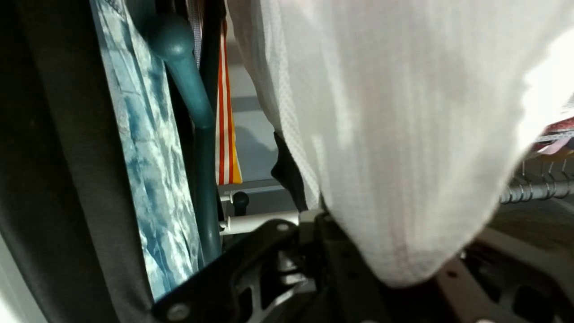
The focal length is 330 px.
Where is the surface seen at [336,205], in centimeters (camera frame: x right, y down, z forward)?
(1.5, 1.4, 10.6)

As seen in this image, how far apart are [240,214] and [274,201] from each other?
19.4 cm

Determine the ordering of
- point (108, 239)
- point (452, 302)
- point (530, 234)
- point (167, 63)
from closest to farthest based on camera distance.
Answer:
point (452, 302)
point (108, 239)
point (167, 63)
point (530, 234)

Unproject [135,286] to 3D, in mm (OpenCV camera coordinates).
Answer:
(-83, 67, 179)

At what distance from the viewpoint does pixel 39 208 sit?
137 millimetres

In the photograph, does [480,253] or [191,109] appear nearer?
[480,253]

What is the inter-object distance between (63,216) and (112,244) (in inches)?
1.14

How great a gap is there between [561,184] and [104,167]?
0.623m

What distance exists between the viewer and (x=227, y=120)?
479 mm

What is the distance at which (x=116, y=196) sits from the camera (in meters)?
0.165

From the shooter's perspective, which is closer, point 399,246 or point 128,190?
point 399,246

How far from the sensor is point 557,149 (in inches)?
17.38

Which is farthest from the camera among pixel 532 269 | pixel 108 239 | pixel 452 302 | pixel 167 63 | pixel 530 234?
pixel 530 234

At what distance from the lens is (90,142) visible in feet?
0.498

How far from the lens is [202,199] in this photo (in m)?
0.278

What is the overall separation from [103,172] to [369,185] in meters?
0.128

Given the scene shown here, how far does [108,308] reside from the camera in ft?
0.552

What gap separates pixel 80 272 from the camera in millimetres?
154

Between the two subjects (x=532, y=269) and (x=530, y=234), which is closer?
(x=532, y=269)

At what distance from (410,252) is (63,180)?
144 mm

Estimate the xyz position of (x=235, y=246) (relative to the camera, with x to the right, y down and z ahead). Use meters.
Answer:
(-0.017, 0.027, 0.108)

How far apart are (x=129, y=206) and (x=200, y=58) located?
0.194 meters

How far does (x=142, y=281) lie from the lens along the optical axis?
18.3cm
